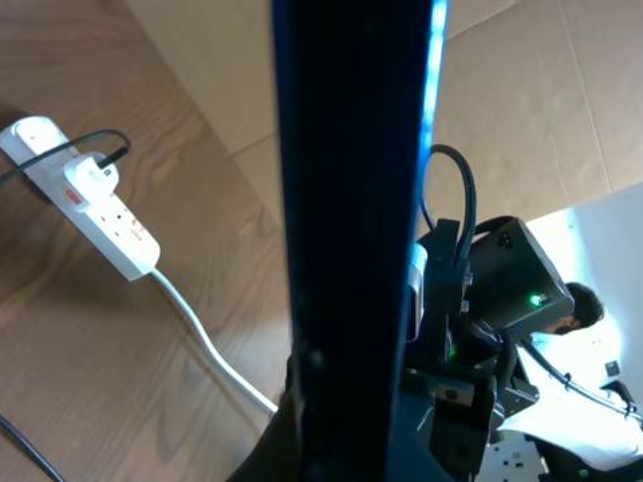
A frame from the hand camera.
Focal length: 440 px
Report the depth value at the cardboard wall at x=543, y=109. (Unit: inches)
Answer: 29.9 inches
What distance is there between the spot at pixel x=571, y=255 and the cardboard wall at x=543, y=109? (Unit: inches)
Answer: 143.5 inches
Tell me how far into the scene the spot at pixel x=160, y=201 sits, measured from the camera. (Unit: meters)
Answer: 0.655 meters
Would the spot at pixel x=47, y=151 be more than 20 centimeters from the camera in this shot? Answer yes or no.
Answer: yes
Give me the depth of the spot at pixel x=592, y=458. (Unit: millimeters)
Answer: 380 millimeters
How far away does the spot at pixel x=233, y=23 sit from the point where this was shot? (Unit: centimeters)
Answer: 78.3 centimeters
